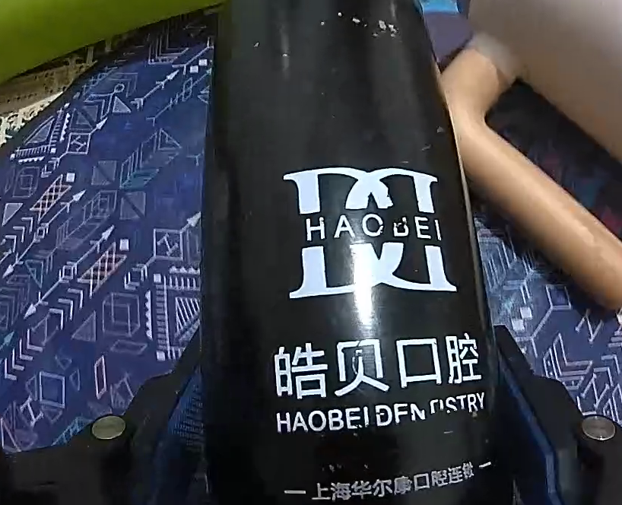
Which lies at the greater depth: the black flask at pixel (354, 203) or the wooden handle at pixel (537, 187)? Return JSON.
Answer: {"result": "wooden handle"}
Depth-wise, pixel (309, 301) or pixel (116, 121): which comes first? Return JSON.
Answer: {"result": "pixel (309, 301)"}
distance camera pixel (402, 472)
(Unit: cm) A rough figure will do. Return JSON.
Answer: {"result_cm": 7}
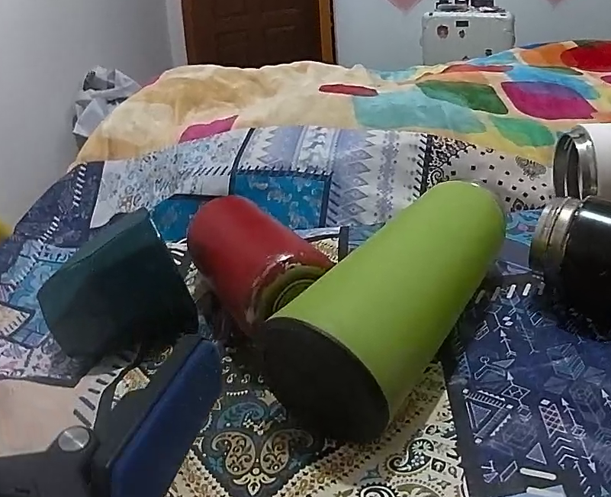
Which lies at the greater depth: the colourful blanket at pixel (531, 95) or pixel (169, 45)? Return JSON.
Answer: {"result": "pixel (169, 45)"}
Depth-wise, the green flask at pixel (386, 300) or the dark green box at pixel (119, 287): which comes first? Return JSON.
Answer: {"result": "green flask"}
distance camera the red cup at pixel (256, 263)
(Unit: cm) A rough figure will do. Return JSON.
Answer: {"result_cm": 24}
